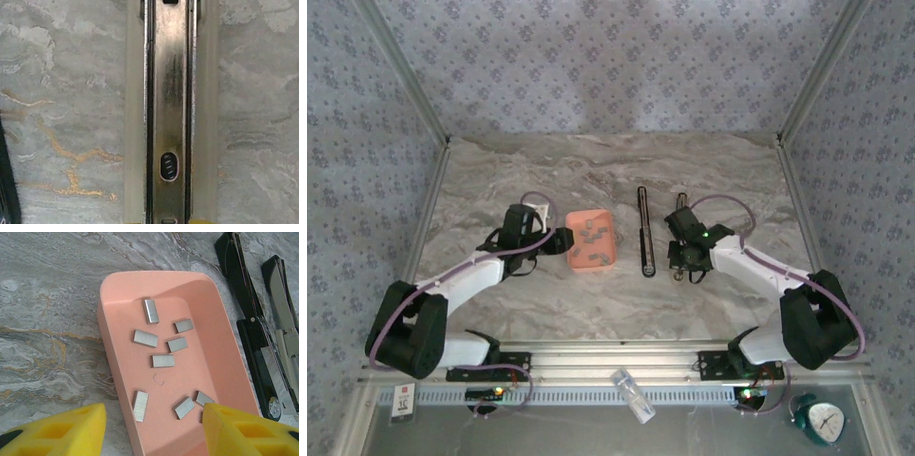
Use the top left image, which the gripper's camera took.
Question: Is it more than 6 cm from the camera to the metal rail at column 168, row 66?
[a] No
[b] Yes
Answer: b

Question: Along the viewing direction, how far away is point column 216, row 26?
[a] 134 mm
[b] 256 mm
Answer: a

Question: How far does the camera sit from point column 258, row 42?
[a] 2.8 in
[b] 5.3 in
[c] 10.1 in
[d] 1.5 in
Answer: b

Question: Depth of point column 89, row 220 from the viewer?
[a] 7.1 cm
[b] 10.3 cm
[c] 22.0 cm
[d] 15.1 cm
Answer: d

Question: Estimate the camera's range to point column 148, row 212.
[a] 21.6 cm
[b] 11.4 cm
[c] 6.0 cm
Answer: b

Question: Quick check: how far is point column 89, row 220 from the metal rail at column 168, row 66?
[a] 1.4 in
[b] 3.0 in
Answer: b

